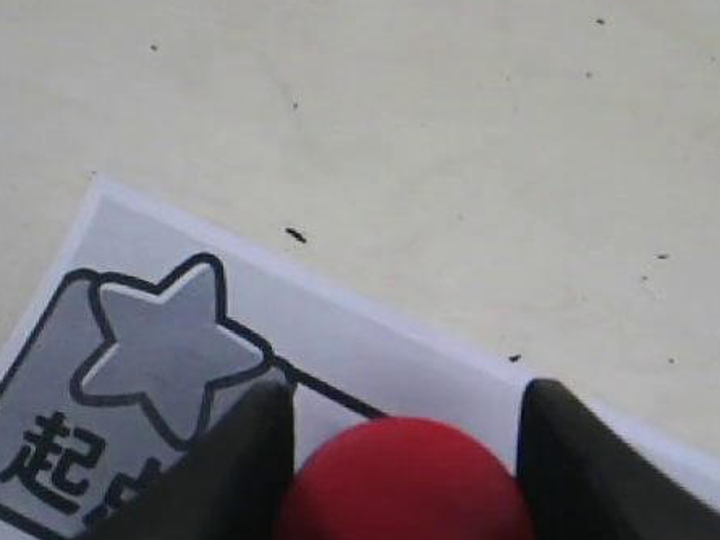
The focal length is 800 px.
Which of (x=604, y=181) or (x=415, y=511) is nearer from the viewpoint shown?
(x=415, y=511)

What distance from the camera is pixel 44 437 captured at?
162 mm

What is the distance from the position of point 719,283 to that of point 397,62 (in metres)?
0.083

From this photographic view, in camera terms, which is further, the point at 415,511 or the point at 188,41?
the point at 188,41

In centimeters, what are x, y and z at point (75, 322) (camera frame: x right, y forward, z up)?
(-5.8, 16.6, -1.1)

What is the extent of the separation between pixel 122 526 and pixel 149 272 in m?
0.096

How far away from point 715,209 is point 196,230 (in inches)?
4.29

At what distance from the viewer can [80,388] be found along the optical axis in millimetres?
163

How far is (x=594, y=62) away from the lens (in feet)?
0.573

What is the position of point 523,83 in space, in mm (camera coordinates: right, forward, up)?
(36, 174, 41)

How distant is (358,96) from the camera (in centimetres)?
17.5

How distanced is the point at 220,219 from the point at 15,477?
65 mm

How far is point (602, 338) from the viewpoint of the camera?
0.528 feet

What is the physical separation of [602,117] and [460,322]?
55mm

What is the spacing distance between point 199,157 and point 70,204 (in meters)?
0.029

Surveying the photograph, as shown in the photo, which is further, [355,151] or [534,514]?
[355,151]

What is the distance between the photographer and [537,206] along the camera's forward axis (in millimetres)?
168

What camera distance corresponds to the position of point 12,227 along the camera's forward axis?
0.564 ft

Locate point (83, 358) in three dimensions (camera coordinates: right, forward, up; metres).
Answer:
(-0.056, 0.165, -0.018)

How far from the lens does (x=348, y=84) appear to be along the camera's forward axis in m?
0.176

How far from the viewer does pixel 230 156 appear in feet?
0.569
